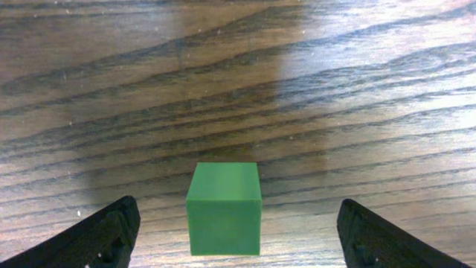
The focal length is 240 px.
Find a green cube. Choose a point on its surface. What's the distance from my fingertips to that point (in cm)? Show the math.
Where the fingertips would meet: at (237, 211), depth ≈ 9.9 cm
Green cube: at (224, 208), depth ≈ 8.1 cm
Forward = object depth - fingertip depth = 8.1 - 9.9 = -1.8 cm
Right of the fingertips ≈ -0.5 cm
Down from the fingertips ≈ -0.6 cm
Straight-line distance = √(forward² + right² + down²) = √((-1.8)² + (-0.5)² + (-0.6)²) = 2.0 cm
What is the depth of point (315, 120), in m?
0.099
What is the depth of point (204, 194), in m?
0.083
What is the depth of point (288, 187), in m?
0.111
